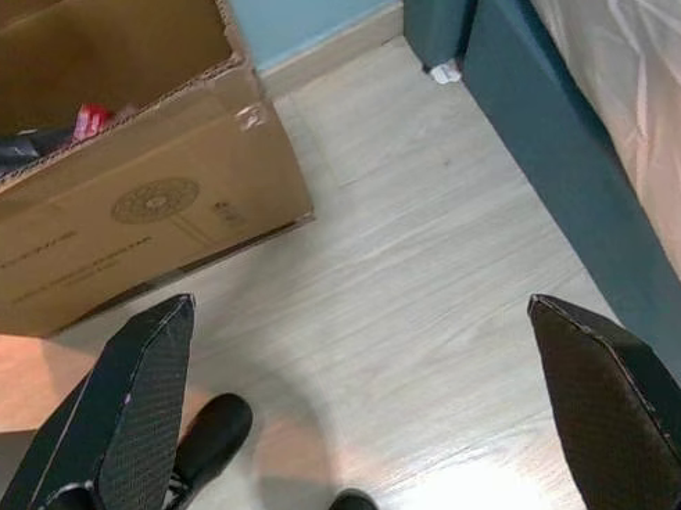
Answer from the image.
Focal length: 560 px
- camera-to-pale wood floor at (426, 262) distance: 69 cm
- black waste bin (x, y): Black waste bin not visible
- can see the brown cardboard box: Yes
